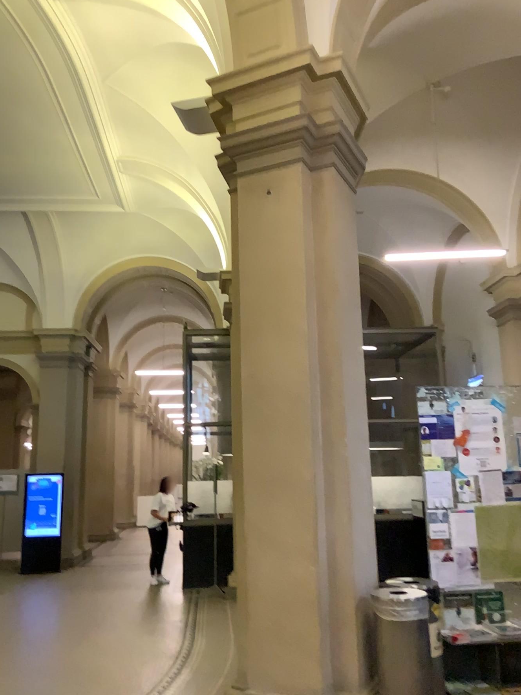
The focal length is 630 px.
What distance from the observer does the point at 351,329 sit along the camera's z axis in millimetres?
4804

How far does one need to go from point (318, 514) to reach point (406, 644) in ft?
3.10

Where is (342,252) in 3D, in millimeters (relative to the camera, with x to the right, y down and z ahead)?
(648, -751, 4968)

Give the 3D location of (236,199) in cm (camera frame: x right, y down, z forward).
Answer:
(-19, -115, 486)

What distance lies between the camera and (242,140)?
482cm

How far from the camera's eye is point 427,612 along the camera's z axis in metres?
4.03

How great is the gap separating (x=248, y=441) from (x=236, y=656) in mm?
1491

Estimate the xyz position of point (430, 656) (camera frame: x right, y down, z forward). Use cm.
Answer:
(108, 195, 398)

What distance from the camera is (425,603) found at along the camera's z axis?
159 inches

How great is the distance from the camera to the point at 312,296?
15.0 feet

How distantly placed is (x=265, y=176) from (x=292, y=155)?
0.26 meters

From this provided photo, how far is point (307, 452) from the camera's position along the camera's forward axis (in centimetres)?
426

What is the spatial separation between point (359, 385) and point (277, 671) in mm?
2043

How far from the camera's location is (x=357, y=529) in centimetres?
447

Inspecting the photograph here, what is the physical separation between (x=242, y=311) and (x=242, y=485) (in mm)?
1283

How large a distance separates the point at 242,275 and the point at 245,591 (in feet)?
7.43

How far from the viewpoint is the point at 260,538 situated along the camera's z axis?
4.31 metres

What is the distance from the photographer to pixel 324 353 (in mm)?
4596
